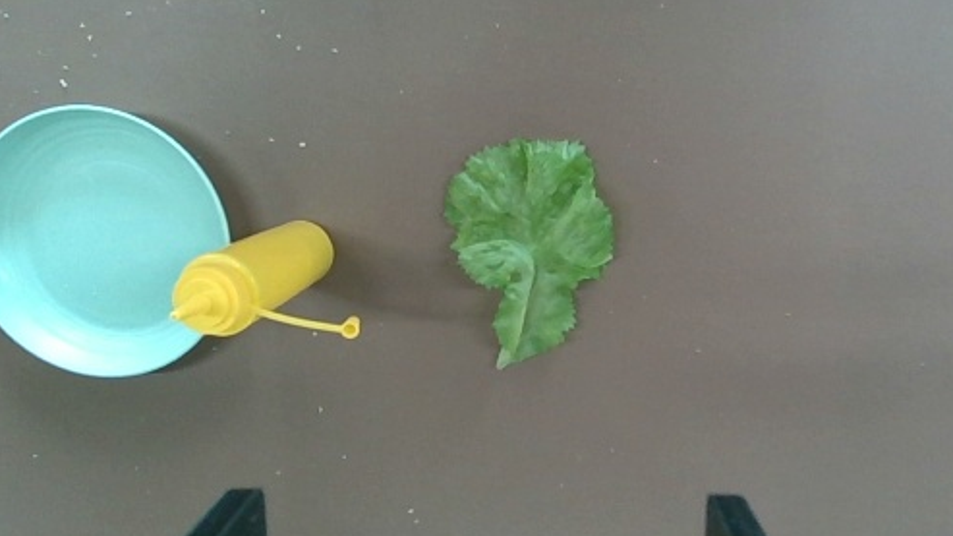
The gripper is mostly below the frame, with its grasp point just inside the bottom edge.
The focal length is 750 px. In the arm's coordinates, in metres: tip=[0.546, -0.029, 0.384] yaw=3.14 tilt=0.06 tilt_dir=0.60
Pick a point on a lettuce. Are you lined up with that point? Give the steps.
Lettuce: at (526, 211)
Where the gripper would land: (546, 245)
Offset right in the picture ≈ -0.014 m
Offset up in the picture ≈ 0.024 m
Picture right, in the arm's axes = (cos(yaw), sin(yaw)) = (cos(3.14), sin(3.14)) = (-1.000, 0.002)
Picture up, in the arm's axes = (-sin(yaw), cos(yaw)) = (-0.002, -1.000)
Move = offset right × picture right + offset up × picture up = -0.014 × (-1.000, 0.002) + 0.024 × (-0.002, -1.000) = (0.014, -0.024) m
Goal = tip + move = (0.546, -0.029) + (0.014, -0.024) = (0.560, -0.053) m
Distance to move = √(0.014² + (-0.024)²) = 0.028 m
Lined up (within 0.02 m)? 0.028 ≥ 0.02, so no
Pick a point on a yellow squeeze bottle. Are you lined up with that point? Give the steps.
Yellow squeeze bottle: at (234, 285)
Where the gripper would land: (546, 245)
Offset right in the picture ≈ -0.166 m
Offset up in the picture ≈ 0.002 m
Picture right, in the arm's axes = (cos(yaw), sin(yaw)) = (cos(3.14), sin(3.14)) = (-1.000, 0.002)
Picture up, in the arm's axes = (-sin(yaw), cos(yaw)) = (-0.002, -1.000)
Move = offset right × picture right + offset up × picture up = -0.166 × (-1.000, 0.002) + 0.002 × (-0.002, -1.000) = (0.166, -0.002) m
Goal = tip + move = (0.546, -0.029) + (0.166, -0.002) = (0.712, -0.031) m
Distance to move = √(0.166² + (-0.002)²) = 0.166 m
Lined up (within 0.02 m)? 0.166 ≥ 0.02, so no
